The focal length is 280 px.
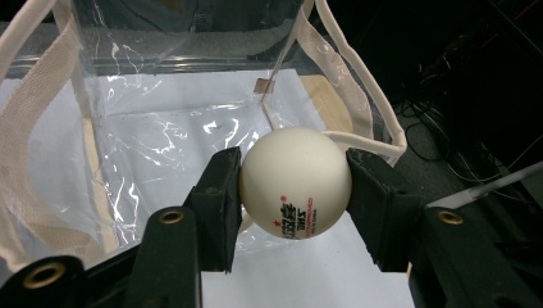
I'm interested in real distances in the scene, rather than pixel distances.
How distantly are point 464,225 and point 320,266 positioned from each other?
30.0cm

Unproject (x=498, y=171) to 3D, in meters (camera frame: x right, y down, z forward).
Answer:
(1.256, 0.097, 1.523)

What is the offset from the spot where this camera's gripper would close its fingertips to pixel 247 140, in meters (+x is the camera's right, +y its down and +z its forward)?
(-0.042, -0.025, 0.288)

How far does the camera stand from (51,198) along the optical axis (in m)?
0.281

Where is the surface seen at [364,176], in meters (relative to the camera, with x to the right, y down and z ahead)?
(0.028, 0.007, 0.083)

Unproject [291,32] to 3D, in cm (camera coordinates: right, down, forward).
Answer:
(2.3, -13.9, 32.1)

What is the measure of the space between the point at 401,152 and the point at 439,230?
135mm

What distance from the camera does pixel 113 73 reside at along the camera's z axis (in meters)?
0.353

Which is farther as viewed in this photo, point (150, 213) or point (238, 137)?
point (238, 137)

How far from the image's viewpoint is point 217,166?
89mm

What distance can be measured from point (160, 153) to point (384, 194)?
32.0cm

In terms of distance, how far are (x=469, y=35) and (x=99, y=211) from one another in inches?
71.45

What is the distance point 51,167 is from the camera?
296 mm

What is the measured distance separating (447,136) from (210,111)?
1.645 meters

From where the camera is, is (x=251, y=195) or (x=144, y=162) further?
(x=144, y=162)

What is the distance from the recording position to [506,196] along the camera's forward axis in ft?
4.950

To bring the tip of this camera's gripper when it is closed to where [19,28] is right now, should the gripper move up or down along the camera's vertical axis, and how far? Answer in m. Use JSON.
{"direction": "up", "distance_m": 0.076}

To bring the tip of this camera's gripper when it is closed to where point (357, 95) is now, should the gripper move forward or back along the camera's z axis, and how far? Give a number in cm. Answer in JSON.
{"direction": "forward", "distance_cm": 14.8}

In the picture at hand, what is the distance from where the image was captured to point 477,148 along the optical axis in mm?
1629

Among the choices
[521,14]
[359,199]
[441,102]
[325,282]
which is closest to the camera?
[359,199]

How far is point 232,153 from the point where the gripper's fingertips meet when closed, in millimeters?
27

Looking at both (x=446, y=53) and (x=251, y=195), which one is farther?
(x=446, y=53)

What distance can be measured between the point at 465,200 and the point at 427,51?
2.540 ft

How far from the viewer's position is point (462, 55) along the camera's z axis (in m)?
1.532

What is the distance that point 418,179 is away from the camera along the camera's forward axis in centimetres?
140.9

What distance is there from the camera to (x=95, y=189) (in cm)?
29.8

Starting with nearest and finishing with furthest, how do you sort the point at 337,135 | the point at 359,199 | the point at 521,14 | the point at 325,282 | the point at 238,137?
the point at 359,199, the point at 337,135, the point at 325,282, the point at 238,137, the point at 521,14
